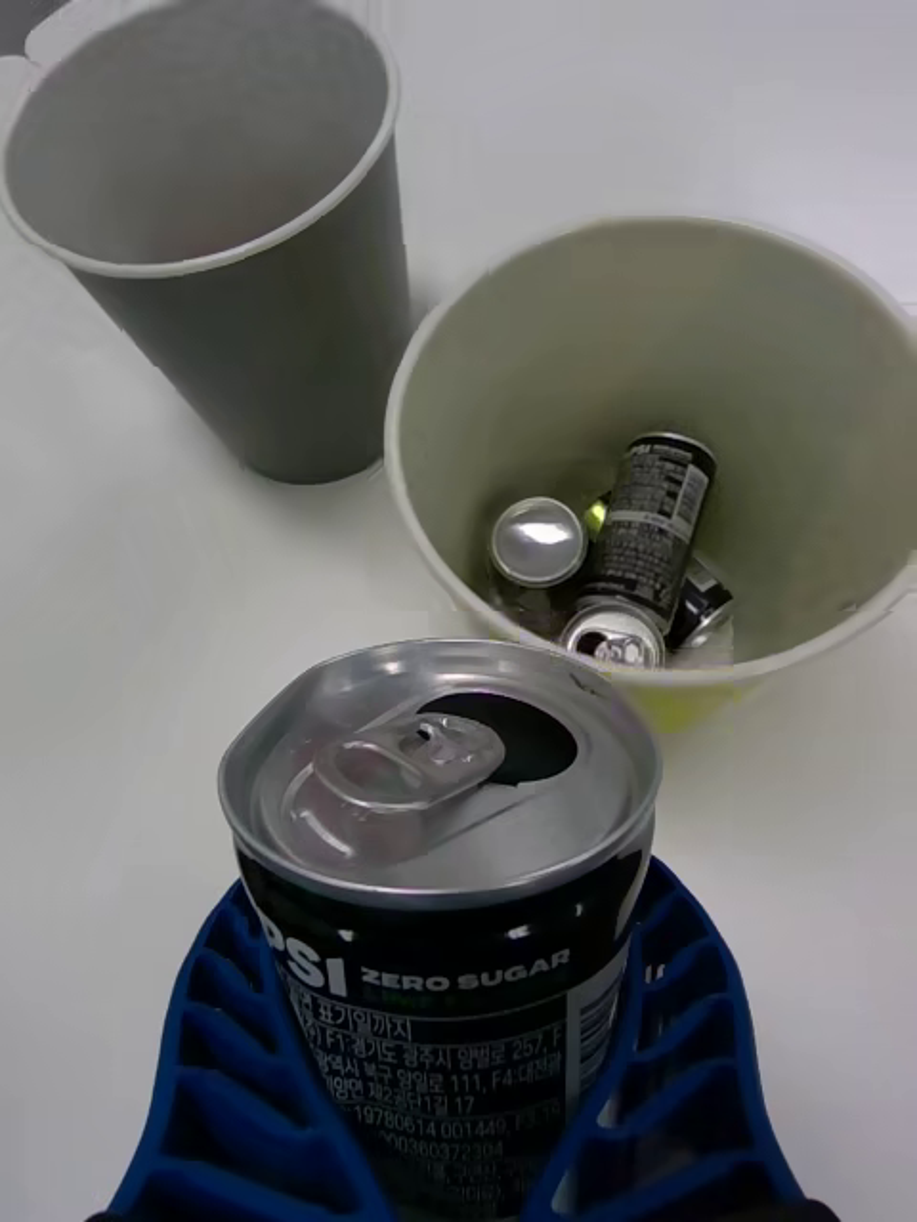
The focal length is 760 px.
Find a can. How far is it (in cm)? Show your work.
Pixel: (644, 545)
Opposite edges: (607, 516), (691, 540)
Size in the image = sqrt((691 - 607)^2 + (540 - 516)^2) = 87 px
Physical size: about 4.6 cm
Distance from the camera = focal length * physical size / size in the image = 760 * 4.6 / 87 = 40.2 cm
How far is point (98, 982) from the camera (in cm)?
43.7
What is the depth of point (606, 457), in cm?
45.3
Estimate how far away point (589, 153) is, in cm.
63.9
